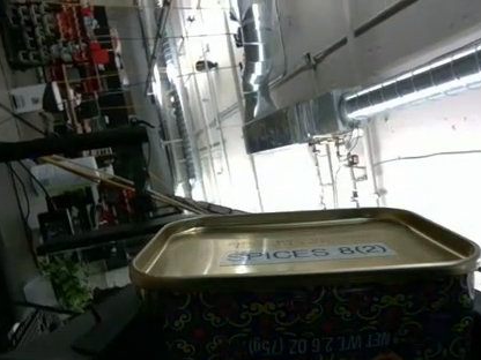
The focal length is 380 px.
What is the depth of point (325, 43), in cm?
322.2
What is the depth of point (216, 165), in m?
5.648
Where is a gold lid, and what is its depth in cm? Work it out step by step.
Position in the image: (365, 244)
Edge pixels: (137, 257), (468, 240)
Apparent size = √((468 − 137)² + (257 − 240)²) = 331 px
Actual size ≈ 7.0 cm
Depth = focal length × actual size ÷ apparent size = 380 × 7.0 ÷ 331 = 8.0 cm
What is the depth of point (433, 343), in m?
0.070
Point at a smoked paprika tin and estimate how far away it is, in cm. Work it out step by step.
Position in the image: (311, 301)
Edge pixels: (154, 312), (472, 310)
Apparent size = √((472 − 154)² + (312 − 310)²) = 318 px
Actual size ≈ 6.0 cm
Depth = focal length × actual size ÷ apparent size = 380 × 6.0 ÷ 318 = 7.2 cm
